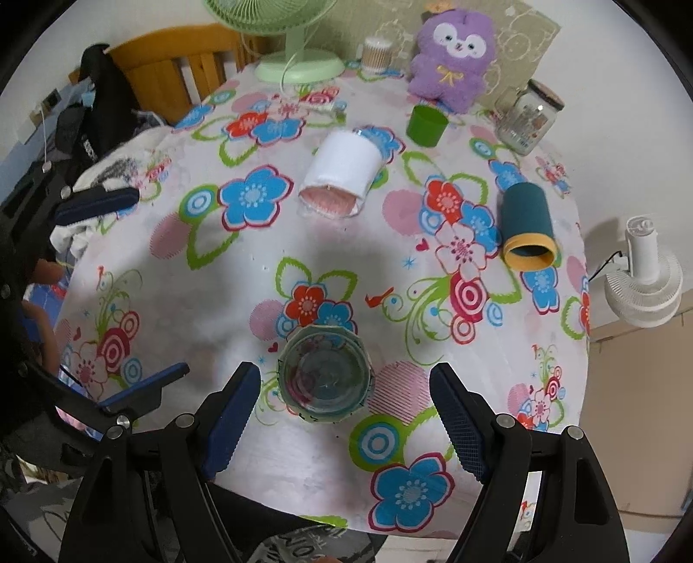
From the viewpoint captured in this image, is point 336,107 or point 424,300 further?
point 336,107

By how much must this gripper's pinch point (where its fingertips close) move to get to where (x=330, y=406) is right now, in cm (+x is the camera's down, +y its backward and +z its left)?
(3.1, -2.5, 1.0)

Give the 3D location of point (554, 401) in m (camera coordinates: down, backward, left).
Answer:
(0.127, -0.231, -0.254)

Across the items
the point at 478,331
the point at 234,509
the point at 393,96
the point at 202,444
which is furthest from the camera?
the point at 393,96

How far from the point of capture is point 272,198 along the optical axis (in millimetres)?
271

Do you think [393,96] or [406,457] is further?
[393,96]

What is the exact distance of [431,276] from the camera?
260 millimetres

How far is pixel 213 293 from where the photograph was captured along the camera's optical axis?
234mm

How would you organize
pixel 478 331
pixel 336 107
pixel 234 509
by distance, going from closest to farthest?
pixel 234 509
pixel 478 331
pixel 336 107

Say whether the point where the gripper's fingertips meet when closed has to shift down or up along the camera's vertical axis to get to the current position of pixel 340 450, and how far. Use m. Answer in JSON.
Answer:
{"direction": "down", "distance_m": 0.097}

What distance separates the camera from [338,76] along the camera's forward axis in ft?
1.225

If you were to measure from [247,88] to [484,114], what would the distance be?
0.457 metres

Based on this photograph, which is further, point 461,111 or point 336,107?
point 461,111

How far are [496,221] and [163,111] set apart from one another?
1010 millimetres

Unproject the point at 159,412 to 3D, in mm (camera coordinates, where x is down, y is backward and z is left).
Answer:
(111, -192, 177)

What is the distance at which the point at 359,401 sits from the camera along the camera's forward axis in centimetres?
15.6

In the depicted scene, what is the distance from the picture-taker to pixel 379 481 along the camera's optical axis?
7.72 inches

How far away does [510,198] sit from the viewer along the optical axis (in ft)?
0.885

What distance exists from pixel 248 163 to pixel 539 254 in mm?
377

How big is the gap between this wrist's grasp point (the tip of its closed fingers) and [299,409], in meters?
0.049

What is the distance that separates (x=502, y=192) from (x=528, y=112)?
0.564 ft

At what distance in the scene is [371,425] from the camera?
0.698 ft

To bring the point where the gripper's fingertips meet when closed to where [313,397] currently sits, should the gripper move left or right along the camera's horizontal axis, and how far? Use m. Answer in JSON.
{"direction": "left", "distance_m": 0.020}

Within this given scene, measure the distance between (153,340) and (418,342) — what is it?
259 millimetres

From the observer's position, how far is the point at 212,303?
231 millimetres

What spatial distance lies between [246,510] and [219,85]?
86.2 cm

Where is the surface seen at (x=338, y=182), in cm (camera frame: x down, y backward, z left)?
(-9.9, -21.6, 0.6)
